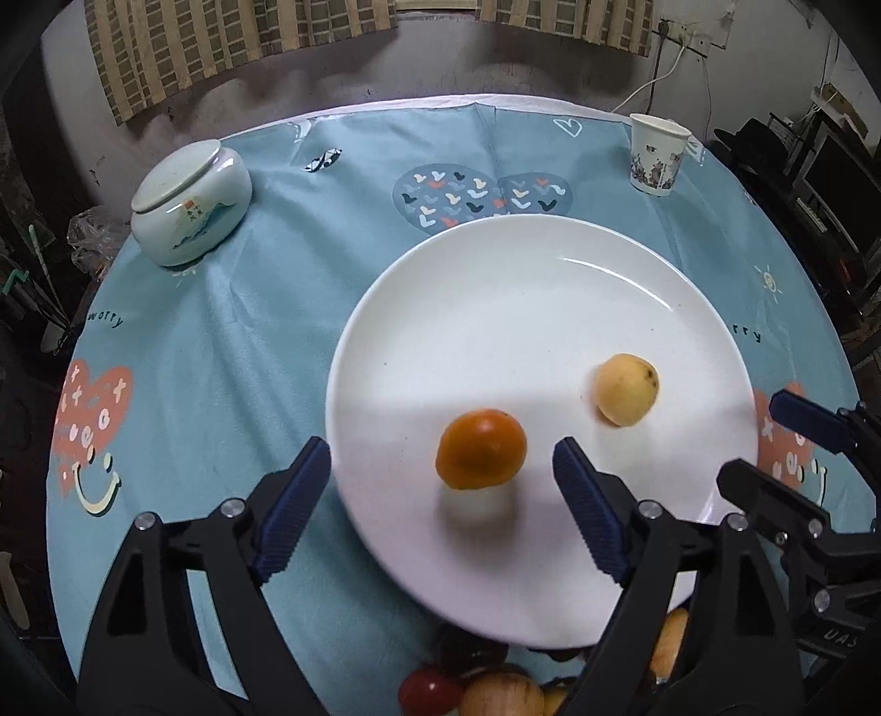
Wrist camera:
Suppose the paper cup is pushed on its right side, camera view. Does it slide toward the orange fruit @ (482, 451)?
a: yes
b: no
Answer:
a
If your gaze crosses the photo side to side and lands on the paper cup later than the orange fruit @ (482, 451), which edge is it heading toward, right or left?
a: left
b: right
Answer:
b
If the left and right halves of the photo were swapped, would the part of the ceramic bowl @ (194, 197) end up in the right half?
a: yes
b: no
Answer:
a
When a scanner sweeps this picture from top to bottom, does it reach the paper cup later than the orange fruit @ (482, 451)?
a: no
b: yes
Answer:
a
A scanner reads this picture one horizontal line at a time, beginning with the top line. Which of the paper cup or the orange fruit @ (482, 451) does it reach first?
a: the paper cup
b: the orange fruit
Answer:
a
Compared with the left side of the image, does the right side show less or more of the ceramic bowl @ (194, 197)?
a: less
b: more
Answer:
a
